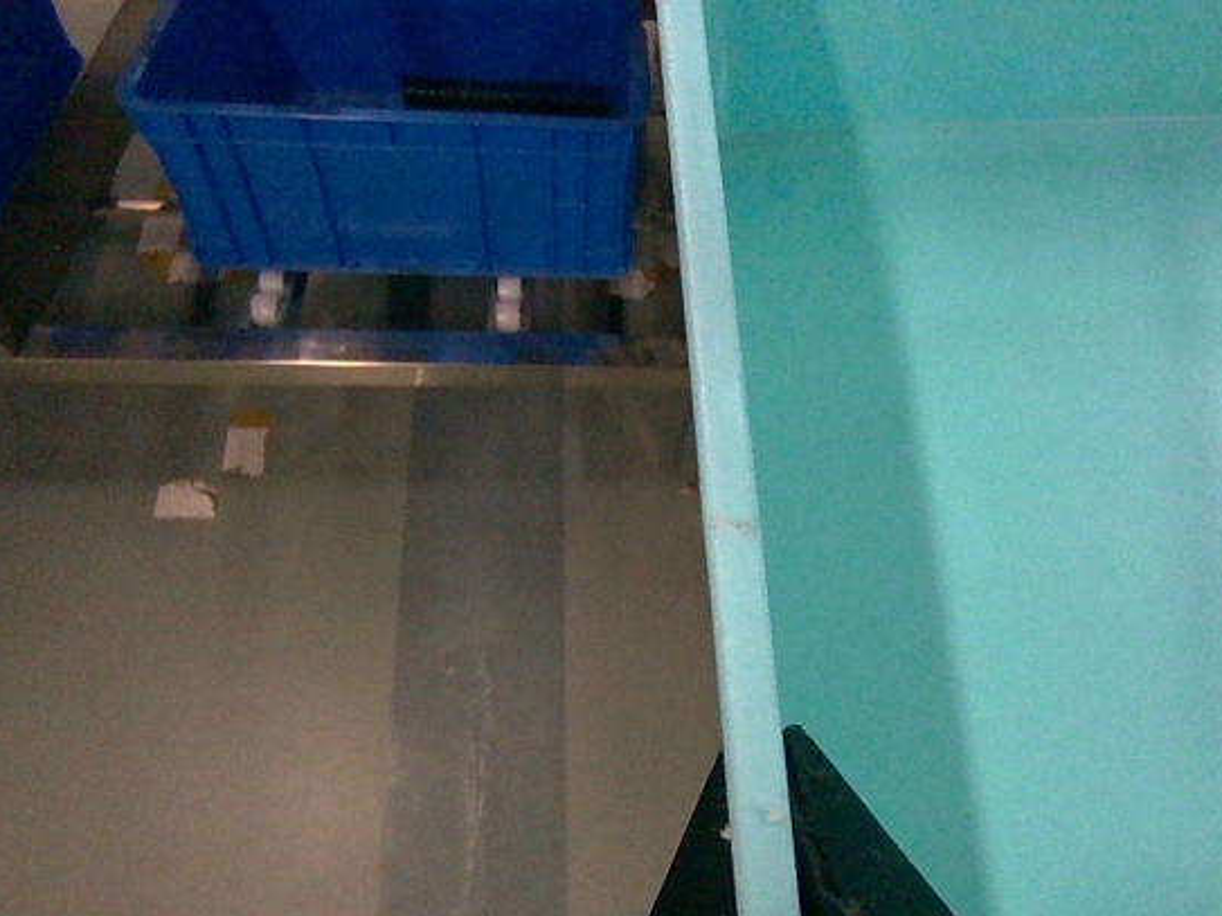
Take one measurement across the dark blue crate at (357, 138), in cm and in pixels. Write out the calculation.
Real size ≈ 40.8 cm
Opposite edges: (147, 138), (640, 138)
Size in pixels = 640 − 147 = 493 px
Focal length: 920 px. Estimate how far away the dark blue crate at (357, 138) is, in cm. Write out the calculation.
Depth = focal length × real size / size in pixels = 920 × 40.8 / 493 = 76.1 cm
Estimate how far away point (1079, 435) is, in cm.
17.4
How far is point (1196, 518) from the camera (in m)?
0.17
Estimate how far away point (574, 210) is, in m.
0.79
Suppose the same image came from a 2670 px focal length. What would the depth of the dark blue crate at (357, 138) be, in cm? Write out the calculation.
Depth = focal length × real size / size in pixels = 2670 × 40.8 / 493 = 221.0 cm
